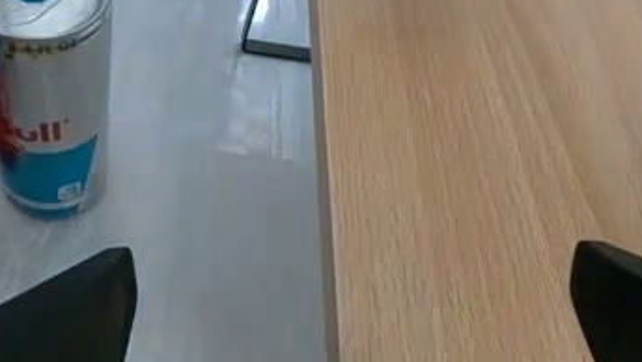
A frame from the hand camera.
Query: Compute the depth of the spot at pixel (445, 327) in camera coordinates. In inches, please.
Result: Roughly 6.8 in
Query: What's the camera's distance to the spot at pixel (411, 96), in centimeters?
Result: Roughly 21.3 cm
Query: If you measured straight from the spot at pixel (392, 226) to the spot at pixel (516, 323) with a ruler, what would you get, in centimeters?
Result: Roughly 4.6 cm
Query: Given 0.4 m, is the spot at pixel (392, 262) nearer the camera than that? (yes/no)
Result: Yes
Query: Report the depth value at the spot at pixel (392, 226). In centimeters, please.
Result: Roughly 18.5 cm
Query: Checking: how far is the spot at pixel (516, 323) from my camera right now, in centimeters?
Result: Roughly 18.1 cm
